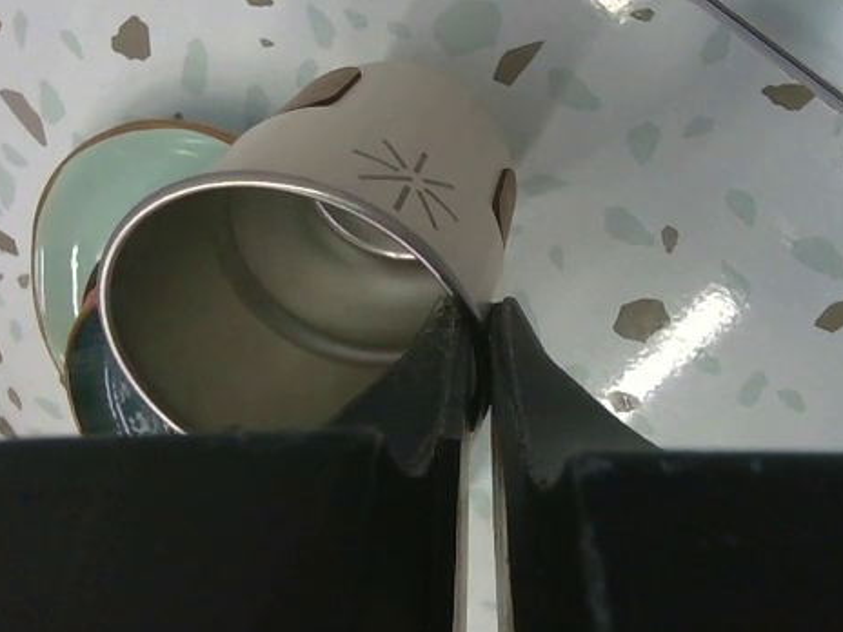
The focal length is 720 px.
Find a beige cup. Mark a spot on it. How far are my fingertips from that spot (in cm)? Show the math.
Where the fingertips would meet: at (481, 313), depth: about 14.9 cm
Beige cup: at (275, 278), depth: about 17.9 cm
Forward = object depth - fingertip depth = 17.9 - 14.9 = 3.0 cm
Right of the fingertips: about -5.2 cm
Down from the fingertips: about -0.5 cm
Total distance = sqrt(forward^2 + right^2 + down^2) = sqrt(3.0^2 + (-5.2)^2 + (-0.5)^2) = 6.0 cm
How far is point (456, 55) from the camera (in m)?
0.215
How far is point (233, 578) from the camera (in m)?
0.030
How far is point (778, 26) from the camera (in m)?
0.185
